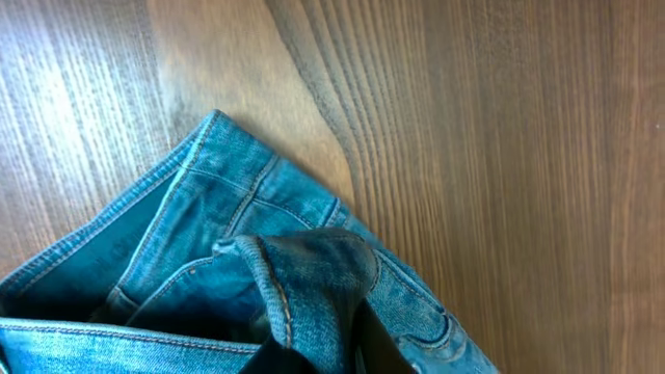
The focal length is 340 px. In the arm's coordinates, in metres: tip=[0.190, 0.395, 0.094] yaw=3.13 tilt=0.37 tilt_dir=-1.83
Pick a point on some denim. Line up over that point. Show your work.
Denim: pixel (227, 258)
Where the gripper would land: (314, 229)
Gap right in the image ≈ -0.048 m
Gap up in the image ≈ -0.014 m
Image right, in the arm's axes = (cos(yaw), sin(yaw)) = (cos(3.13), sin(3.13)) = (-1.000, 0.012)
Image up, in the arm's axes = (-sin(yaw), cos(yaw)) = (-0.012, -1.000)
Move = gap right × image right + gap up × image up = -0.048 × (-1.000, 0.012) + (-0.014) × (-0.012, -1.000) = (0.048, 0.013) m
New position = tip + move = (0.190, 0.395) + (0.048, 0.013) = (0.238, 0.408) m
Length of the move = √(0.048² + 0.013²) = 0.050 m
Lined up before moving (within 0.02 m)? 0.050 ≥ 0.02, so no
